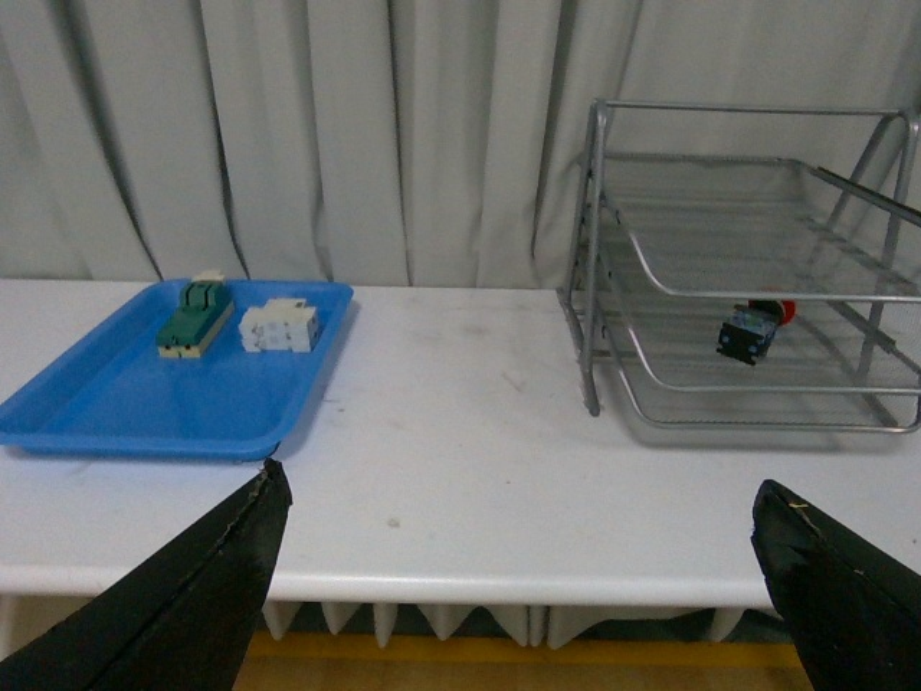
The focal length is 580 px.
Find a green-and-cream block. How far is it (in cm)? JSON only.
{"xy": [193, 315], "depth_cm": 62.7}
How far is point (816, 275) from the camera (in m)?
0.608
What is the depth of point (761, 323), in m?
0.487
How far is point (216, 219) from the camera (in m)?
0.710
